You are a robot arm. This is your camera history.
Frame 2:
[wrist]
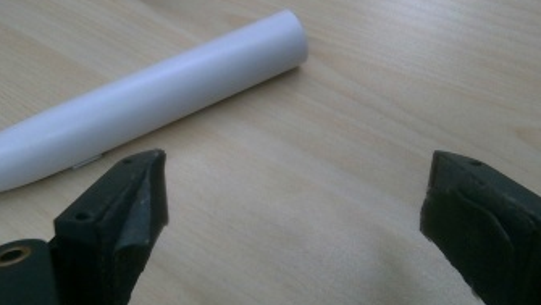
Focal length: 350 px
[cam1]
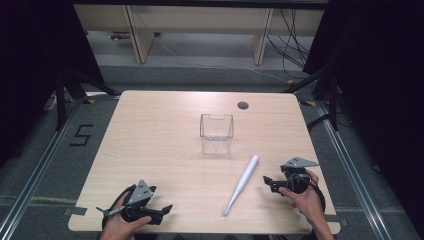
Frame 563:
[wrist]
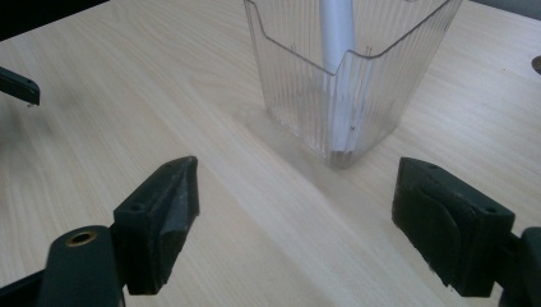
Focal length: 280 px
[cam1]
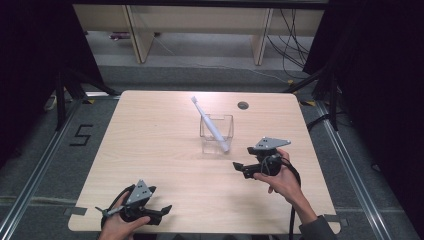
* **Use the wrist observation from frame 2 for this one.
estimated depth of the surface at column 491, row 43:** 6.9 in.
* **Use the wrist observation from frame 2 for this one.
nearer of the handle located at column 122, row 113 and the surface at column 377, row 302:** The surface at column 377, row 302.
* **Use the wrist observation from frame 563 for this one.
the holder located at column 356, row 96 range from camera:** 6.1 in.
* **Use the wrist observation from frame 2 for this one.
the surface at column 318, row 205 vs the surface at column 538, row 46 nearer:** The surface at column 318, row 205.
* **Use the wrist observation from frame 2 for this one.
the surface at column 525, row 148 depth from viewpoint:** 5.7 in.
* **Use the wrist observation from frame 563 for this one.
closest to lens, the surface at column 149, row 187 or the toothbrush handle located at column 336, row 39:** The surface at column 149, row 187.
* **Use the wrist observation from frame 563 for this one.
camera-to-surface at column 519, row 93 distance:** 10.2 in.
